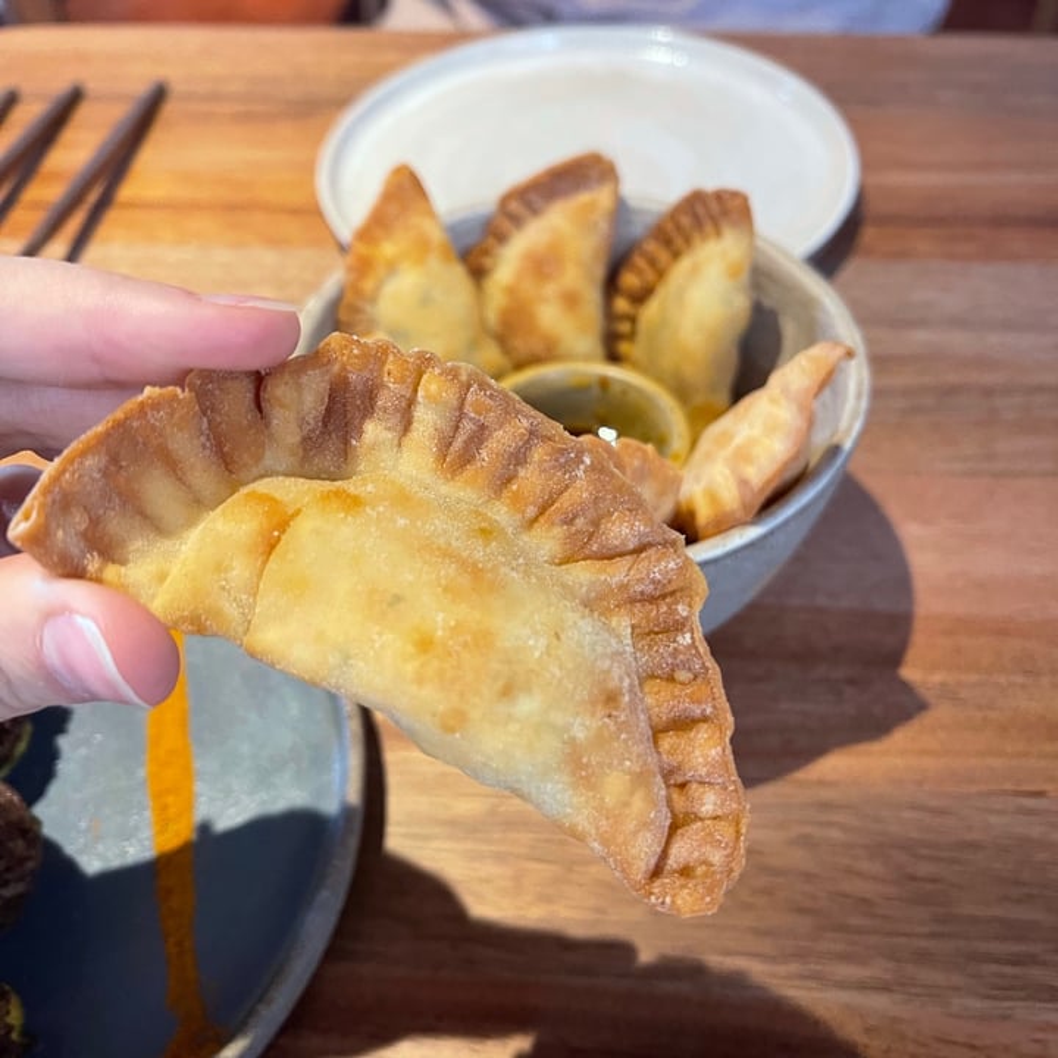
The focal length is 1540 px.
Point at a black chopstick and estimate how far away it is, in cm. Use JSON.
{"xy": [97, 171], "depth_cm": 61.6}
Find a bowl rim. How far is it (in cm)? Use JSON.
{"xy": [810, 478], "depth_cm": 38.8}
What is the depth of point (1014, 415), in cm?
50.7
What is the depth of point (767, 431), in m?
0.39
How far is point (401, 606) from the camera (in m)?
0.31
